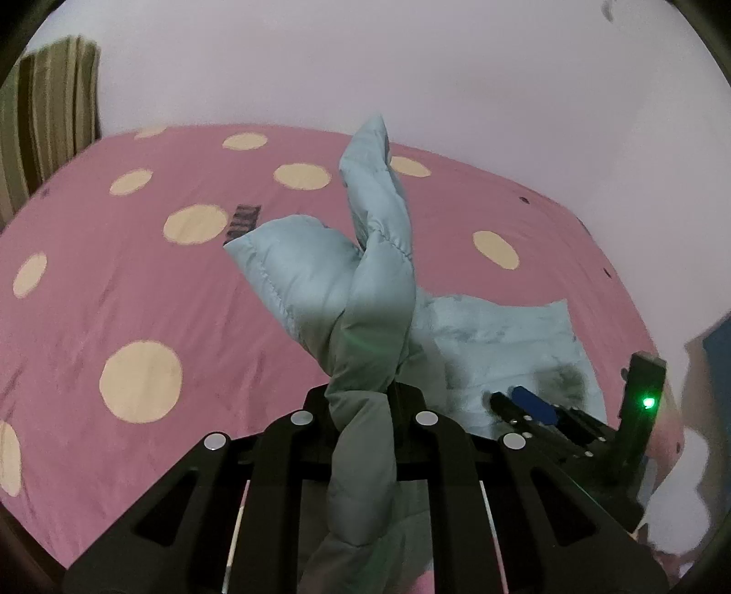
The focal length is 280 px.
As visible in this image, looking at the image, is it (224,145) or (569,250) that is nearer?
(224,145)

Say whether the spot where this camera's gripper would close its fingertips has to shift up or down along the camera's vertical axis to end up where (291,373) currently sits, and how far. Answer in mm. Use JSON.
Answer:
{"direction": "down", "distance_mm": 43}

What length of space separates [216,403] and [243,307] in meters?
0.121

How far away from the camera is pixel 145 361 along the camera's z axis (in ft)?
0.746

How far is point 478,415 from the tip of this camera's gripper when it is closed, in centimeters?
17.8

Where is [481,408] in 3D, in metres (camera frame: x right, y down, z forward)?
(0.117, 0.112, 0.251)

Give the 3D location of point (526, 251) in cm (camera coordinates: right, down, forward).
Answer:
(36.6, -10.7, 55.8)

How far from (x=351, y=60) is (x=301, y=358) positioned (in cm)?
72.4

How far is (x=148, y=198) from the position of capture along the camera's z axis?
0.386 meters

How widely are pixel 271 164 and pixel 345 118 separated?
0.296 m

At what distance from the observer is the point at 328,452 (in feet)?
0.230

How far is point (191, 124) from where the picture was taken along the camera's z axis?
24.00 inches

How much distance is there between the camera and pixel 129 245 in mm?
313

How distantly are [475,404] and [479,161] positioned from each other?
771 millimetres

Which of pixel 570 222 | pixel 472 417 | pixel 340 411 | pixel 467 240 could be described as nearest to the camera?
pixel 340 411

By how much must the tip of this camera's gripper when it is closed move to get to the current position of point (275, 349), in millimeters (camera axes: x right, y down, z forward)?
(-97, 21, 157)

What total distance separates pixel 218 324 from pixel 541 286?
0.561m

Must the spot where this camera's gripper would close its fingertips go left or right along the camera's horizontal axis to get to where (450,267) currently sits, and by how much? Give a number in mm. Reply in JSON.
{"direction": "right", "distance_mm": 139}

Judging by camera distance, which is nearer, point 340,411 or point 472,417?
point 340,411

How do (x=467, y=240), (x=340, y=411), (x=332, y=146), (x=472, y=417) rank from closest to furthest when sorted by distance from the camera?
(x=340, y=411) < (x=472, y=417) < (x=467, y=240) < (x=332, y=146)

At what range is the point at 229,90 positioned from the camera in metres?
0.557

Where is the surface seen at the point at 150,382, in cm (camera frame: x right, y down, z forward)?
(-22.3, 8.7, 21.6)

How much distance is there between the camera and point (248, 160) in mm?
515

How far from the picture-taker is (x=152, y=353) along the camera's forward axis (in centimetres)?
23.6

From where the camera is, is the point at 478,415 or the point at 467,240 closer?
the point at 478,415

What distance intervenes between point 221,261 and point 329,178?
28.9cm

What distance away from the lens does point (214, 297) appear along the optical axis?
305 millimetres
